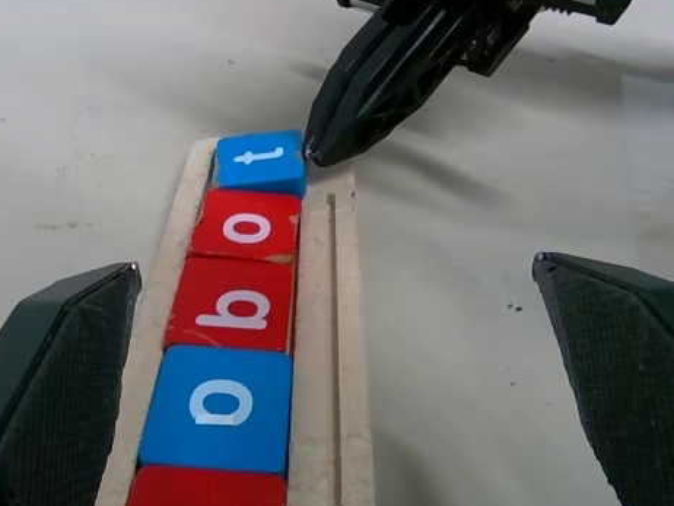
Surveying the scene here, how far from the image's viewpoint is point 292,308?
159 mm

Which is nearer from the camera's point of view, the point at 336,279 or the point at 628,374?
the point at 628,374

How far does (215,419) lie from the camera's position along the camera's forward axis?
0.413 feet

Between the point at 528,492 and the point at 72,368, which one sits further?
the point at 528,492

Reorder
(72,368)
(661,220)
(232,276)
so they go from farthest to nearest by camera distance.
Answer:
(661,220) → (232,276) → (72,368)

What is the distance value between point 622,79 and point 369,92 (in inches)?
6.89

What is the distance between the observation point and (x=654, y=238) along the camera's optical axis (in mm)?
207

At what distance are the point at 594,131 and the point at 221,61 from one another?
172mm

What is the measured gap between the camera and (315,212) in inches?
7.64

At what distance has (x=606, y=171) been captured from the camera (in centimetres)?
23.5

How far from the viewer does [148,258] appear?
6.89 inches

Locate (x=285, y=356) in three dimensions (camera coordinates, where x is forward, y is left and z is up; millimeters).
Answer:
(140, 13, -25)

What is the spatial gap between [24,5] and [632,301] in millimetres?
347

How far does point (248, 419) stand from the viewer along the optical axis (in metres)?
0.127

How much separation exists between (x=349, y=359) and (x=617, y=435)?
7.8 cm

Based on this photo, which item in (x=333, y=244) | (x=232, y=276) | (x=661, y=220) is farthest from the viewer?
(x=661, y=220)

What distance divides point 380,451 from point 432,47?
12.9 centimetres

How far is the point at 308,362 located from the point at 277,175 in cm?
6.7

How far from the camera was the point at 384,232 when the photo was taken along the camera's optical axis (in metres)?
0.193

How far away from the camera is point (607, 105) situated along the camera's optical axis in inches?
10.85

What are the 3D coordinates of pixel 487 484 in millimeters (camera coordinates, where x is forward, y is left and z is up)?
(133, -34, -52)

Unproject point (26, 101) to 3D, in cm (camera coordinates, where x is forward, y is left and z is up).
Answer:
(23.4, 13.2, 6.5)

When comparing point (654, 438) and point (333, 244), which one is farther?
point (333, 244)
